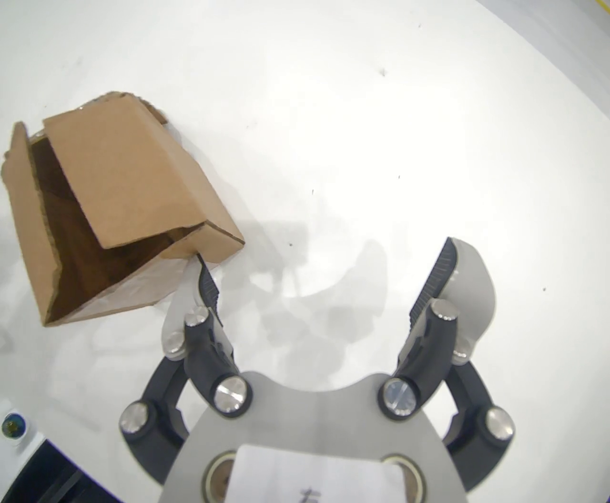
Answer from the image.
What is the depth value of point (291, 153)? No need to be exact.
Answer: 19 cm
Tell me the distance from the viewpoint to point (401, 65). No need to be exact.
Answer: 22 cm
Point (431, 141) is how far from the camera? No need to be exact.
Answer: 21 cm
